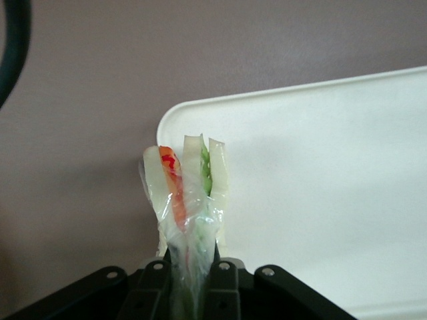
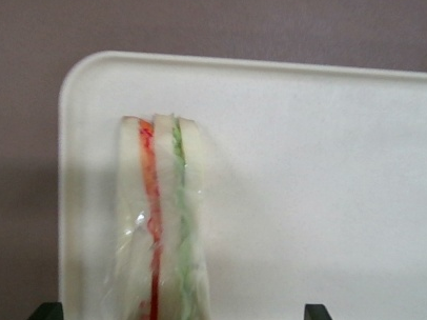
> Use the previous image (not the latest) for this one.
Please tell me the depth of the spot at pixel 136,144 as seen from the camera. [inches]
10.2
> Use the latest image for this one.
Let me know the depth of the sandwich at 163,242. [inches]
8.6
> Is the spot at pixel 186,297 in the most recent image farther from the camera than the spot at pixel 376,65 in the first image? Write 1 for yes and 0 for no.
0
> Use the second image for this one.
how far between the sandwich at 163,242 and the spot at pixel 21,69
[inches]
5.9
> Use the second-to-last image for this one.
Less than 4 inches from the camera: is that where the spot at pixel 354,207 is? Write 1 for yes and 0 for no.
0
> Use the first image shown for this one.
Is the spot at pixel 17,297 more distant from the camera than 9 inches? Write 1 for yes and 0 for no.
1
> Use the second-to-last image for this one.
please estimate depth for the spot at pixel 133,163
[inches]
10.3
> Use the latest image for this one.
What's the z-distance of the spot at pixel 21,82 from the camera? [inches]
10.6
